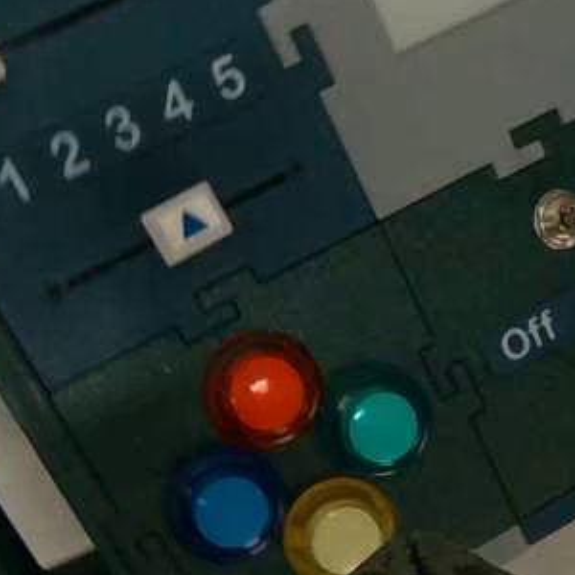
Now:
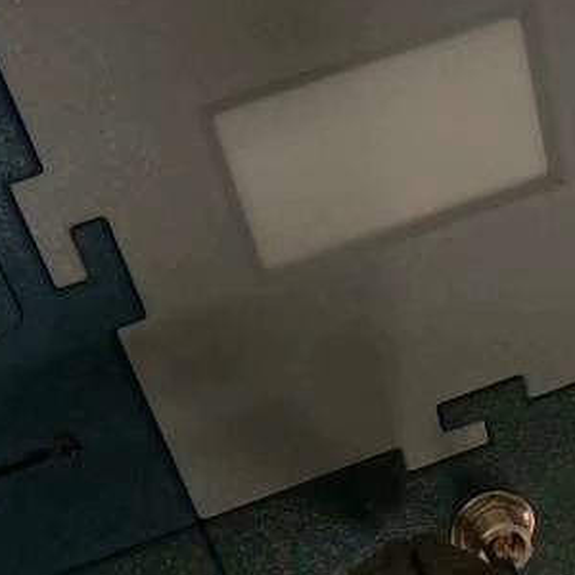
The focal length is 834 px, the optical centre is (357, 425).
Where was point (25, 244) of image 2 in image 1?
[266, 43]
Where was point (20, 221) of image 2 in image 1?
[263, 30]
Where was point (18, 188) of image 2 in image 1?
[260, 10]
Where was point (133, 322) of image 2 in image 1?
[327, 88]
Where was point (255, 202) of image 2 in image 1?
[386, 9]
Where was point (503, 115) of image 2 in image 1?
out of view
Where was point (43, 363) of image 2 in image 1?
[279, 115]
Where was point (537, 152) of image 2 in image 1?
out of view
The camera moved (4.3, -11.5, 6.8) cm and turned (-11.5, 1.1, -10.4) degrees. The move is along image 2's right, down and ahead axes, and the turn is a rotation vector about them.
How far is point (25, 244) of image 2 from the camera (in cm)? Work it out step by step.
Same point in image 1: (266, 43)
Lens distortion: small
With the camera's turn undone = (266, 43) rotated by (11.5, -1.1, 10.4) degrees = (333, -197)
Shift in y = -197 - 244 = -441 px
Pixels from centre = -197 - 425 = -622 px
Depth = (focal length * move down - pixels from centre * move ahead) / shift = (834 * (-11.5) - (-622) * 6.8) / (-441) = (-9591 - (-4229.6)) / (-441) = -5361.4 / (-441) = 12.2 cm
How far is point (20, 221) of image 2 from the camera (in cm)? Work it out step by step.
Same point in image 1: (263, 30)
Lens distortion: small
With the camera's turn undone = (263, 30) rotated by (11.5, -1.1, 10.4) degrees = (333, -214)
Shift in y = -214 - 221 = -435 px
Pixels from centre = -214 - 425 = -639 px
Depth = (focal length * move down - pixels from centre * move ahead) / shift = (834 * (-11.5) - (-639) * 6.8) / (-435) = (-9591 - (-4345.2)) / (-435) = -5245.8 / (-435) = 12.1 cm
